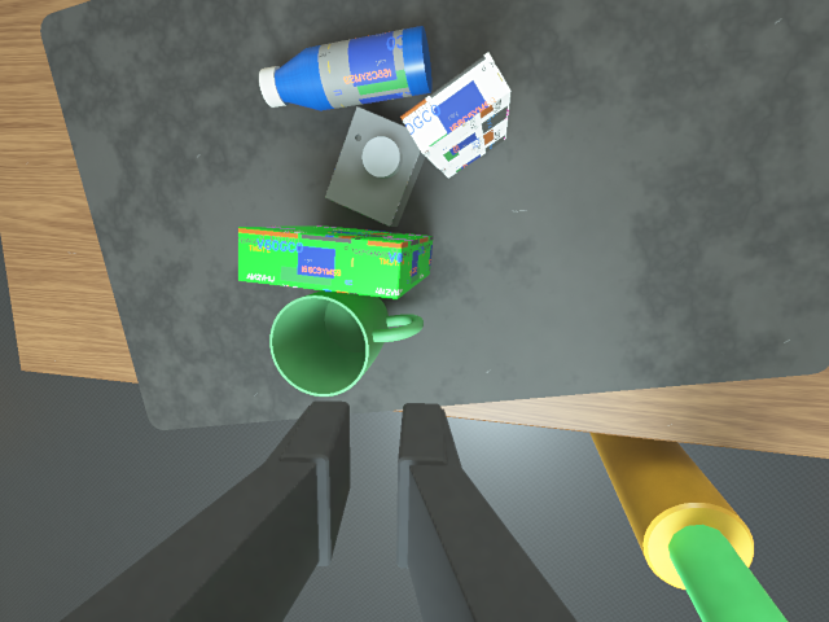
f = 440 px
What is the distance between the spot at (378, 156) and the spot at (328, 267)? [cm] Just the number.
13
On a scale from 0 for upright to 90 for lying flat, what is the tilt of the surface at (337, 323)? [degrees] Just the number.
90
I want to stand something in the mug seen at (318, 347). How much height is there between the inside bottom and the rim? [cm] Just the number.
9
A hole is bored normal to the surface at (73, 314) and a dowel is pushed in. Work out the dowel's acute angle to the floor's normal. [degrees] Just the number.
0
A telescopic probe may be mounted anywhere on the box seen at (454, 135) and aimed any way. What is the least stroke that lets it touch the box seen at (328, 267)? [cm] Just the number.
5
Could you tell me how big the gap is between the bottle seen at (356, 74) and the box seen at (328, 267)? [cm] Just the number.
10
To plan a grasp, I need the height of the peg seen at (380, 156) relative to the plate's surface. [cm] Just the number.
1
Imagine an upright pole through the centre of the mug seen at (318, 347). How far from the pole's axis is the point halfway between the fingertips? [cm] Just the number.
11
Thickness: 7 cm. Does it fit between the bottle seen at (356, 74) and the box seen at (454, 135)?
No
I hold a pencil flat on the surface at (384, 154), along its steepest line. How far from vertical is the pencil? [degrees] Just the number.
90
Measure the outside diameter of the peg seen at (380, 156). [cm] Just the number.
3
